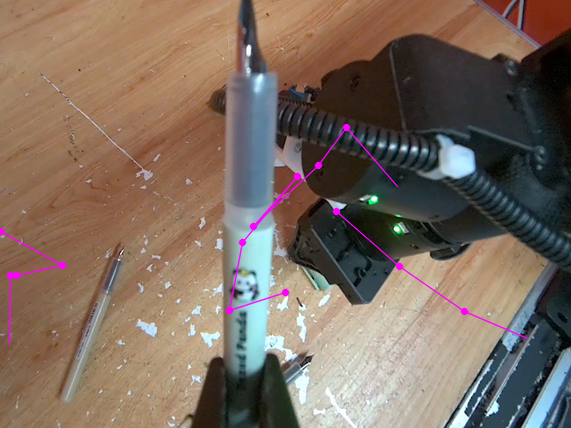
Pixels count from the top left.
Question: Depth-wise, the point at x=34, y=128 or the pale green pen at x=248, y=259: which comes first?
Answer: The closer one is the pale green pen at x=248, y=259.

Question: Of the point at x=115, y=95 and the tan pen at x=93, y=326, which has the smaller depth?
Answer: The tan pen at x=93, y=326, I think.

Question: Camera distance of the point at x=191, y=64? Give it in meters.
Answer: Depth: 0.384m.

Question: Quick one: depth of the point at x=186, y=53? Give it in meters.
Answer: It's roughly 0.387m from the lens.

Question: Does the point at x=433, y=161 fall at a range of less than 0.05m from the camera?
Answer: nope

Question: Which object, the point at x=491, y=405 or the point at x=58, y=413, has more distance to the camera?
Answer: I think the point at x=491, y=405.

